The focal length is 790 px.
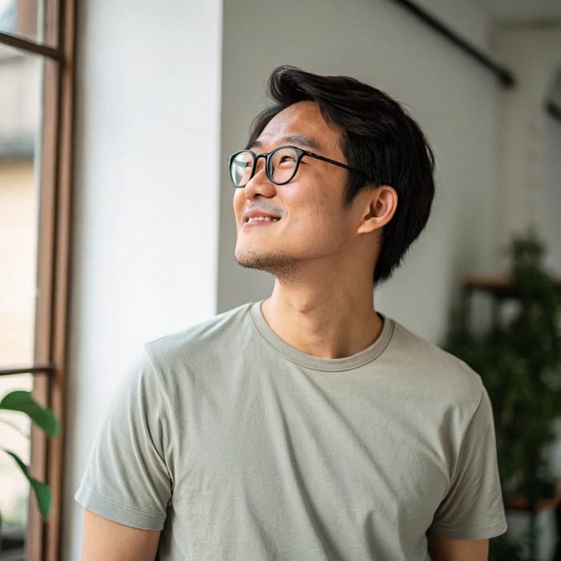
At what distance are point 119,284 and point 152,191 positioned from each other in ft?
1.00

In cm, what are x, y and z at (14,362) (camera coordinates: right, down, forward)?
(-80, 25, 239)

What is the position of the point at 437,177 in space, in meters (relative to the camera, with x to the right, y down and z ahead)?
(0.73, -0.48, 3.68)

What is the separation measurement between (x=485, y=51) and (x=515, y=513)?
98.2 inches

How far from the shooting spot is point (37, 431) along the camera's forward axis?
2451 millimetres

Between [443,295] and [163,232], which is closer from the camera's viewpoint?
[163,232]

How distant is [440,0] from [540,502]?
247 cm

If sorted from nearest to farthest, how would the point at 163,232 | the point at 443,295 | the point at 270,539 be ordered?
the point at 270,539 < the point at 163,232 < the point at 443,295

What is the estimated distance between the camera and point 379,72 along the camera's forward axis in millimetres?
3199

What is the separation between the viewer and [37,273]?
2477mm

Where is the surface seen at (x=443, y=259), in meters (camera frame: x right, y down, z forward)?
(0.81, -0.10, 3.90)

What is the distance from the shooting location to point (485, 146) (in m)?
4.44

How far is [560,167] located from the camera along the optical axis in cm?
630

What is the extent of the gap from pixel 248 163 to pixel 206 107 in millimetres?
745

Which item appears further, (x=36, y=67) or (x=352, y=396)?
(x=36, y=67)

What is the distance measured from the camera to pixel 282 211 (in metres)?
1.49

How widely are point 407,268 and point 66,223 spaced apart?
1.58m

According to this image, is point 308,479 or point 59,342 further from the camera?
point 59,342

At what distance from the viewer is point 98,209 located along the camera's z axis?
2.46 m

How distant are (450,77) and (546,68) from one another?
111 centimetres

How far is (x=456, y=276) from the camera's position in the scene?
13.4ft

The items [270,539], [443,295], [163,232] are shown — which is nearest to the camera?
[270,539]

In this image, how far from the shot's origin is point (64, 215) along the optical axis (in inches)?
98.0
